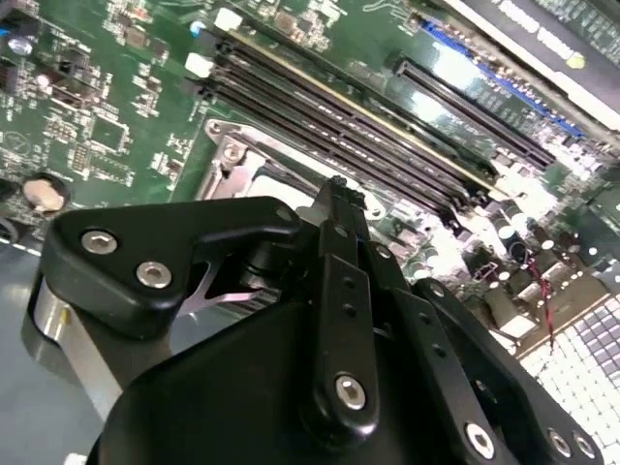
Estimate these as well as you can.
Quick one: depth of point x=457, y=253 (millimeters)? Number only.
225
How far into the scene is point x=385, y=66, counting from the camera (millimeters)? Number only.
167
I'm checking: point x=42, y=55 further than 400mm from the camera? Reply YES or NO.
NO
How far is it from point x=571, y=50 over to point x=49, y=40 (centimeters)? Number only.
19.4
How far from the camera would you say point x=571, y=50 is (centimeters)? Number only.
9.7
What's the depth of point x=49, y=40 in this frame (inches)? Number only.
6.4
